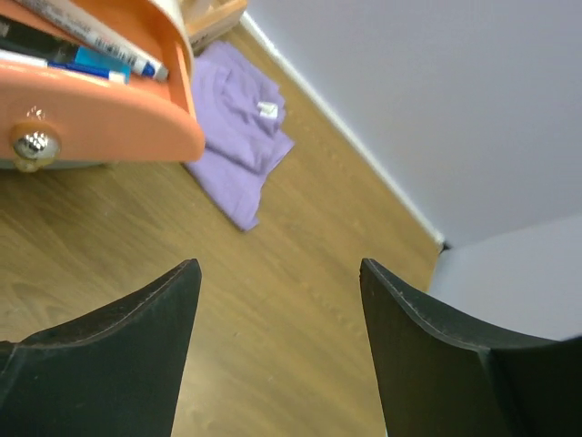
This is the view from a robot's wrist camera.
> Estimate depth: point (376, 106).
Roughly 0.648 meters
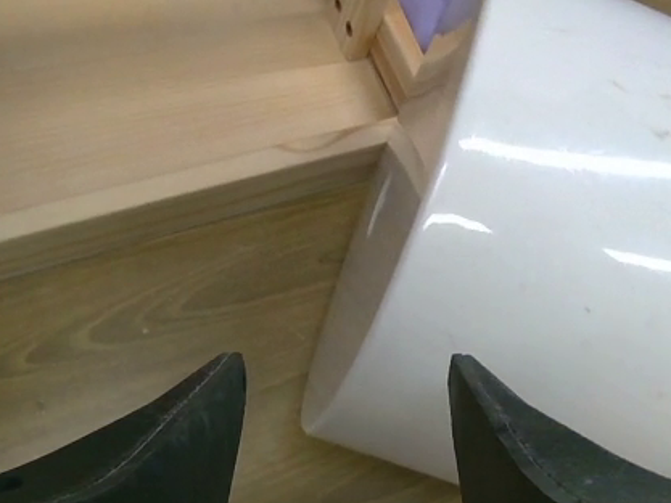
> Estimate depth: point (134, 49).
Roughly 0.458 meters
